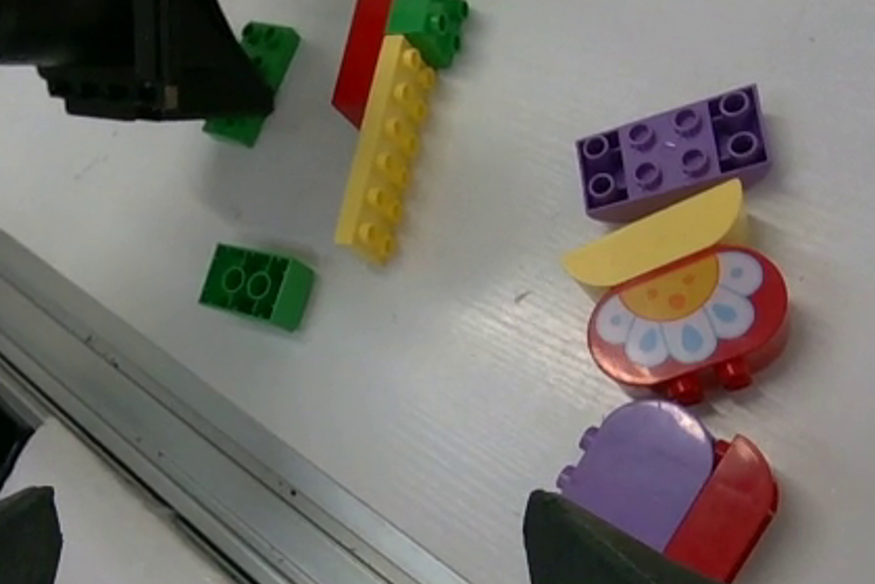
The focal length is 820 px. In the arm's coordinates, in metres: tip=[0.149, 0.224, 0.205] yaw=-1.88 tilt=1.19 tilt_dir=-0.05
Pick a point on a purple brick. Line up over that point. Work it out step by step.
Purple brick: at (642, 165)
Where the gripper would land: (584, 560)
Error right in the image ≈ 0.037 m
Error up in the image ≈ 0.139 m
Image right, in the arm's axes = (cos(yaw), sin(yaw)) = (cos(-1.88), sin(-1.88)) = (-0.304, -0.953)
Image up, in the arm's axes = (-sin(yaw), cos(yaw)) = (0.953, -0.304)
Move = error right × image right + error up × image up = 0.037 × (-0.304, -0.953) + 0.139 × (0.953, -0.304) = (0.121, -0.078) m
Target = tip + move = (0.149, 0.224) + (0.121, -0.078) = (0.270, 0.146) m
Length of the move = √(0.121² + (-0.078)²) = 0.144 m
Already lined up (within 0.02 m)? 0.144 ≥ 0.02, so no
